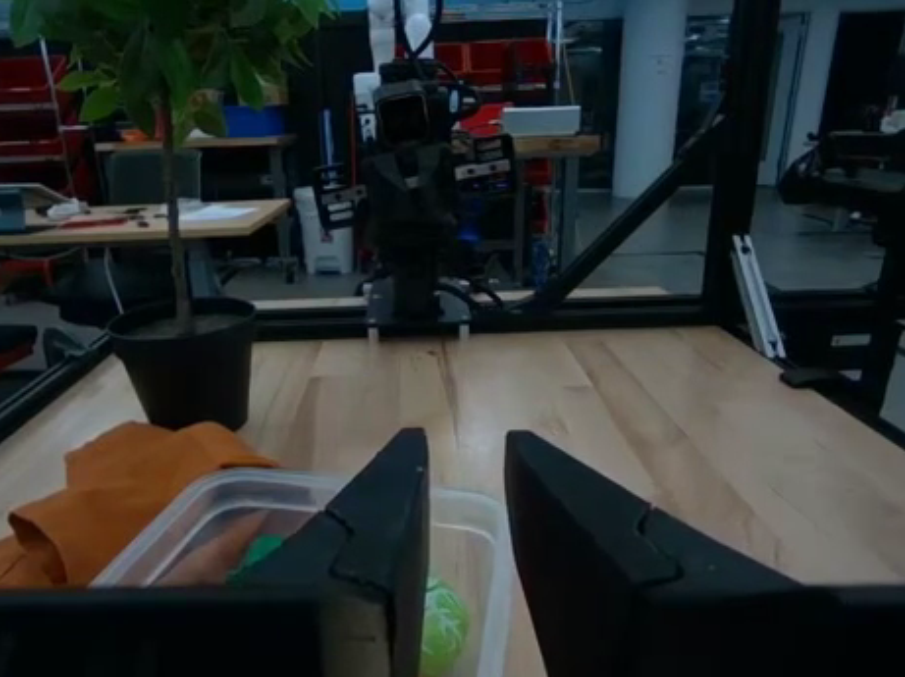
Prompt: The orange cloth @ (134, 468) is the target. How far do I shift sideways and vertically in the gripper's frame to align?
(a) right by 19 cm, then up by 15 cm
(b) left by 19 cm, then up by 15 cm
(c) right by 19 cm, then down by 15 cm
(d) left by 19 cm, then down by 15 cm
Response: (d) left by 19 cm, then down by 15 cm

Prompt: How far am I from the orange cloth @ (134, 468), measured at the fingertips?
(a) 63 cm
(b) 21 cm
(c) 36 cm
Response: (c) 36 cm

